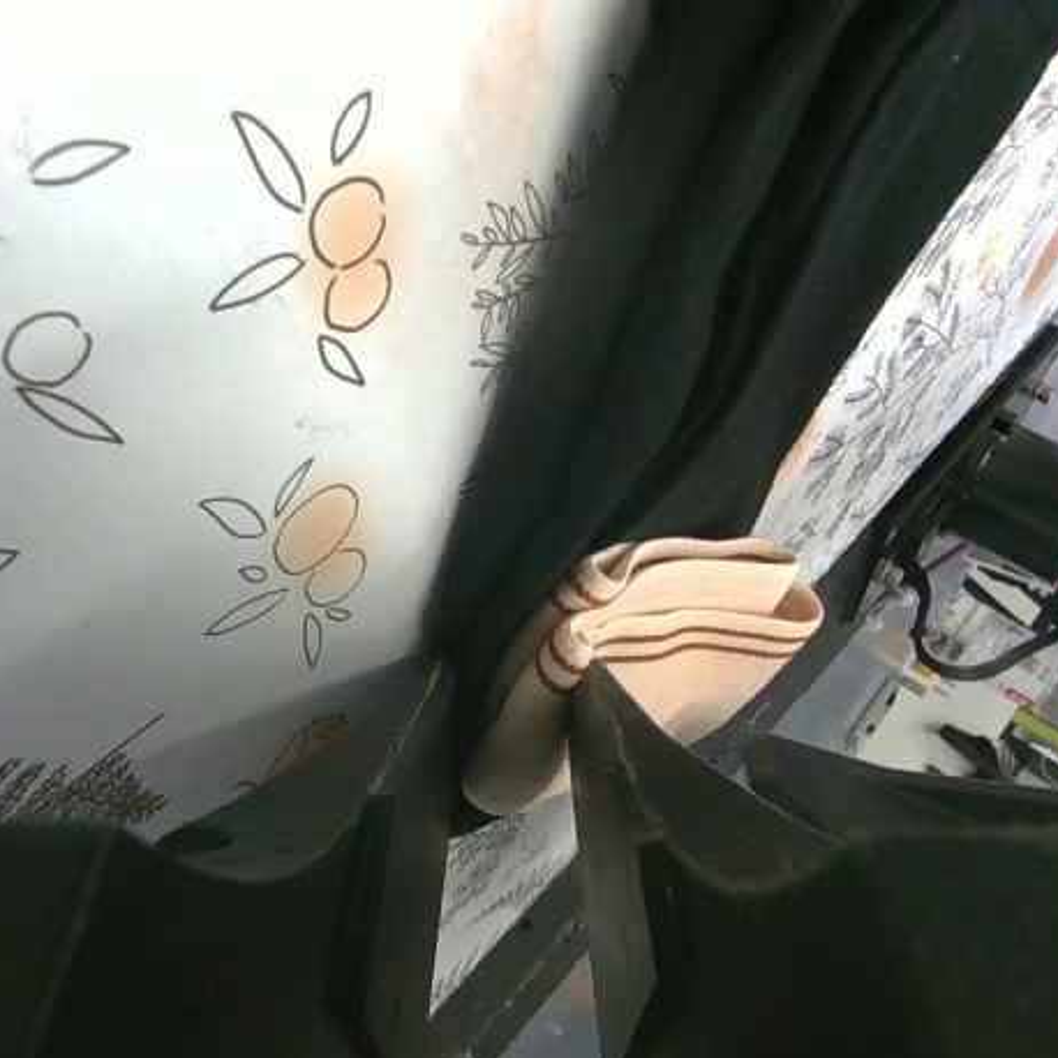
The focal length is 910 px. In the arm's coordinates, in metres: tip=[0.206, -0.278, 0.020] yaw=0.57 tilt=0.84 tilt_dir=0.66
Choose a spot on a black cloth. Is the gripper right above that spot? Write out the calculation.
Black cloth: at (793, 144)
Spot straight below the gripper: (507, 672)
Error right in the image ≈ 0.050 m
Error up in the image ≈ 0.072 m
Image right, in the arm's axes = (cos(yaw), sin(yaw)) = (cos(0.57), sin(0.57)) = (0.842, 0.540)
Image up, in the arm's axes = (-sin(yaw), cos(yaw)) = (-0.540, 0.842)
Move = error right × image right + error up × image up = 0.050 × (0.842, 0.540) + 0.072 × (-0.540, 0.842) = (0.003, 0.088) m
Goal = tip + move = (0.206, -0.278) + (0.003, 0.088) = (0.209, -0.190) m
Length of the move = √(0.003² + 0.088²) = 0.088 m
Lined up (within 0.02 m)? 0.088 ≥ 0.02, so no
